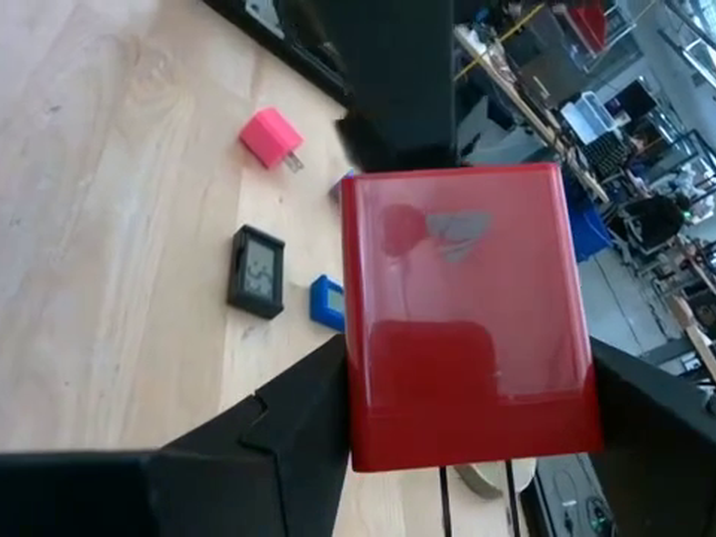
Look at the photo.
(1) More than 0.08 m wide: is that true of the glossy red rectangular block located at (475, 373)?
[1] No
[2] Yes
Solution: 1
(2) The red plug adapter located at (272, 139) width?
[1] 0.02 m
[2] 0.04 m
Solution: 2
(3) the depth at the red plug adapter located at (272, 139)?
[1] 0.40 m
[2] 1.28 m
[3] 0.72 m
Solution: 1
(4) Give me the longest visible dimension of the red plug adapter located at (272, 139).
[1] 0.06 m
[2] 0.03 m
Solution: 1
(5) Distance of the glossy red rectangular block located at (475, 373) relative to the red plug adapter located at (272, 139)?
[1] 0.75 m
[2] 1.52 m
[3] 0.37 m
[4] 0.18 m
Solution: 3
